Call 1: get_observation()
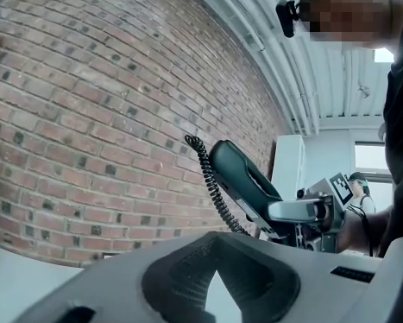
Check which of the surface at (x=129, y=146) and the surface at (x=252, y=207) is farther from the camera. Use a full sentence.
Comparing the surface at (x=129, y=146) with the surface at (x=252, y=207), the object at greater depth is the surface at (x=129, y=146).
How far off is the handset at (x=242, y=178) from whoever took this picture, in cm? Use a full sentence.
The distance from the camera to the handset at (x=242, y=178) is 16.9 cm.
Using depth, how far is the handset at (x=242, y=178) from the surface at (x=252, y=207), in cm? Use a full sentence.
The estimated distance from the surface at (x=252, y=207) to the handset at (x=242, y=178) is 4.4 cm.
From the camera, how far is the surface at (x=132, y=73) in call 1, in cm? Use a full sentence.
The camera sees the surface at (x=132, y=73) in call 1 at a depth of 46.7 cm.
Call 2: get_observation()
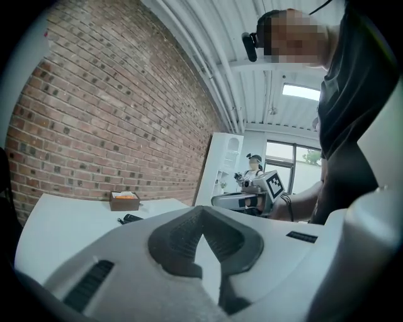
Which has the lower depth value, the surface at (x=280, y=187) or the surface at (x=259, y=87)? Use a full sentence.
Of the surface at (x=280, y=187) and the surface at (x=259, y=87), the one in front from the camera's view is the surface at (x=280, y=187).
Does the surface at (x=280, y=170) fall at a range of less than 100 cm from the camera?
No
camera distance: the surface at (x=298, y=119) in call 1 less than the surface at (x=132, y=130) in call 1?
No
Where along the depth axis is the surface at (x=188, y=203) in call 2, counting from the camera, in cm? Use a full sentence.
The distance from the camera to the surface at (x=188, y=203) in call 2 is 151.9 cm.
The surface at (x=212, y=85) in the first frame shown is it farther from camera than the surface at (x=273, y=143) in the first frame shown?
No
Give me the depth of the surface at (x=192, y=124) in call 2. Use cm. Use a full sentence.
The surface at (x=192, y=124) in call 2 lies at roughly 127.7 cm from the camera.
